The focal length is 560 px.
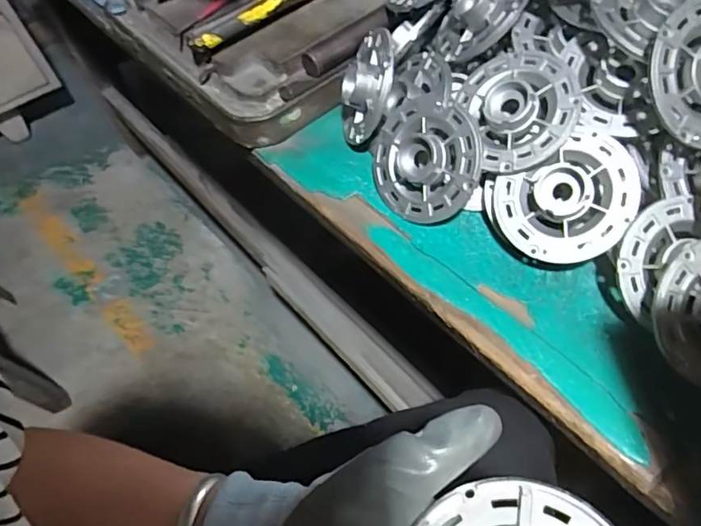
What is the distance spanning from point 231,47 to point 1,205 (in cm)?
127.2

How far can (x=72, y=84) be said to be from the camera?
185.7cm

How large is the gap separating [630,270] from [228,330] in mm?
994

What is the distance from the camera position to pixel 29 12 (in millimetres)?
1846

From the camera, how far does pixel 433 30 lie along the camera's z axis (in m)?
0.574

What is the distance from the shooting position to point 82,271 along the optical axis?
1.411 meters

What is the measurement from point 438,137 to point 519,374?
21.7 centimetres

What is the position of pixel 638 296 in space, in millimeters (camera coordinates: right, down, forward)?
(220, 25, 411)

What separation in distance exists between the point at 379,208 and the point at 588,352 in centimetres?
22.6

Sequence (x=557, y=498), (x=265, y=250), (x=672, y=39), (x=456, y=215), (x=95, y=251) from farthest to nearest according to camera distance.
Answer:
(x=95, y=251) → (x=265, y=250) → (x=456, y=215) → (x=672, y=39) → (x=557, y=498)

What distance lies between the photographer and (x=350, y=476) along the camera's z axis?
26.3 centimetres

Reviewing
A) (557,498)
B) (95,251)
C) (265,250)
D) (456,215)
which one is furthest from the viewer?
(95,251)

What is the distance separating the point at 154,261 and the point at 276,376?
0.452 m

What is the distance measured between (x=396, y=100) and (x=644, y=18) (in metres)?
0.224

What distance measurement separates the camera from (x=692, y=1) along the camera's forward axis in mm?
390

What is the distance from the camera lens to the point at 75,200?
155.4cm

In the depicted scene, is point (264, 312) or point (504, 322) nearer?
point (504, 322)

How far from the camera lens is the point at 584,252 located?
16.97 inches

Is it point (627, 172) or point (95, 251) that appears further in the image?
point (95, 251)

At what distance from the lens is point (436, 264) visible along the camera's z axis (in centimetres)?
48.6

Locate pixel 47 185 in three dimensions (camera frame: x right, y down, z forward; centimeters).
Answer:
(-83.5, -21.5, 159.6)

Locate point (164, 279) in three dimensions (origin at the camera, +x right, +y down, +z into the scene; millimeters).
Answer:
(-445, 40, 1368)
